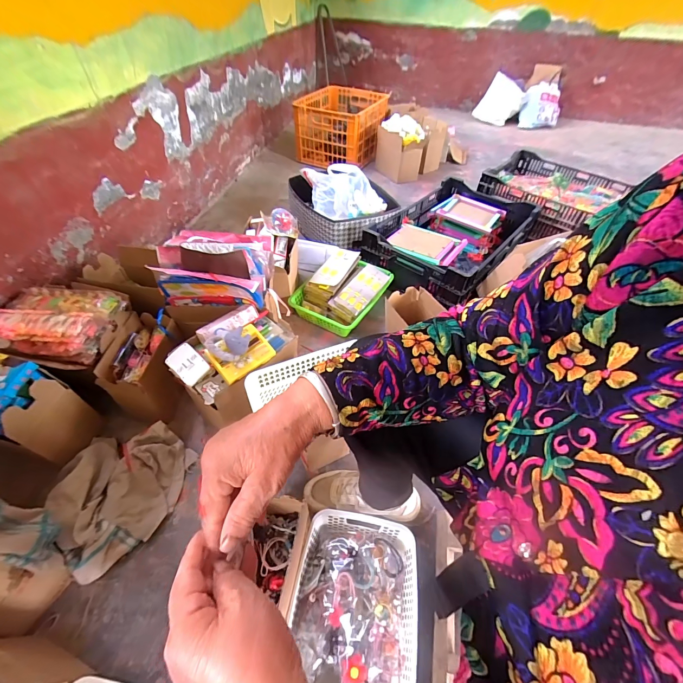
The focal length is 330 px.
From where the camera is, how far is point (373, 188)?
4.411 ft

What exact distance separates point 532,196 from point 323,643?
1544 mm

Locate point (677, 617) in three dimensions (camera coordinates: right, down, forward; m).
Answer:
(0.141, 0.116, 0.139)

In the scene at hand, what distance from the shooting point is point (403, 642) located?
0.53m

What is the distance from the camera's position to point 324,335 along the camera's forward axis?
1.05 meters

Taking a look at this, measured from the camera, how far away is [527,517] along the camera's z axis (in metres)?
0.22

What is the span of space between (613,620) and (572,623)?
26 mm

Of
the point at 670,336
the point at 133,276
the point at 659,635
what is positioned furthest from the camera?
the point at 133,276

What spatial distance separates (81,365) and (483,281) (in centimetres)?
116.1

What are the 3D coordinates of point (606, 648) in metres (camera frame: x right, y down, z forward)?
(0.128, 0.149, 0.160)

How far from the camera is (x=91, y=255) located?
1013 millimetres

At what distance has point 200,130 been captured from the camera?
1.51 metres

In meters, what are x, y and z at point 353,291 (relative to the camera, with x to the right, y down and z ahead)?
(0.038, -0.158, 1.042)

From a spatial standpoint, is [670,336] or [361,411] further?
[361,411]

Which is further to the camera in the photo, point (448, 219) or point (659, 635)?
point (448, 219)

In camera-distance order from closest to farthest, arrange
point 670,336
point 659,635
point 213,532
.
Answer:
1. point 659,635
2. point 670,336
3. point 213,532

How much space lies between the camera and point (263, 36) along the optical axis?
216.3 cm

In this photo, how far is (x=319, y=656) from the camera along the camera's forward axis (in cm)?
50.8

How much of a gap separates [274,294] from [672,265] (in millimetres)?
804

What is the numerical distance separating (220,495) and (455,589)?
23.7cm

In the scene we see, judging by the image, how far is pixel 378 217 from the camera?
4.076 feet

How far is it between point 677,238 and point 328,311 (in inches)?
37.01

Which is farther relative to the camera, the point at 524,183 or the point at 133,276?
the point at 524,183
